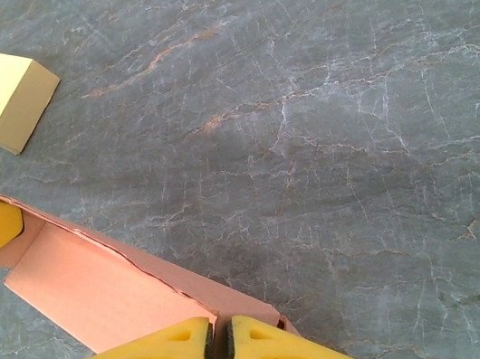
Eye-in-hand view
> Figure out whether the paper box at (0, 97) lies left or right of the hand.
It's left for the paper box at (0, 97).
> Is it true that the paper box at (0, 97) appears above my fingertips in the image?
Yes.
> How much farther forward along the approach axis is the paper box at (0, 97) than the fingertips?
13.3 in along the approach axis.
